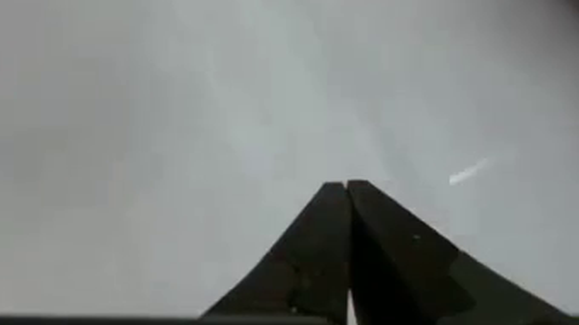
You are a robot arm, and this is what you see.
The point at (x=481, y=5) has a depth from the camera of 27.4 cm.
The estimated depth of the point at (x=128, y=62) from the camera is 29.0 cm.
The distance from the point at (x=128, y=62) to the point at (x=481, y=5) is 18.6 cm.
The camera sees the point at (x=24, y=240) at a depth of 27.0 cm.
